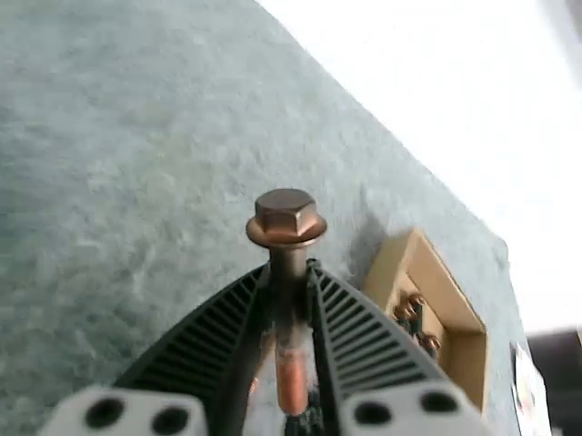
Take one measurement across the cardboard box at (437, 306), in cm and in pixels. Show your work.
True size ~ 16.1 cm
Edges: (380, 249), (487, 357)
Size in pixels = sqrt((487 - 380)**2 + (357 - 249)**2) = 152 px
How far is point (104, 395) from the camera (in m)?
0.074
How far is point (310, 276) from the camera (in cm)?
12.2
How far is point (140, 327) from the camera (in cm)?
22.0
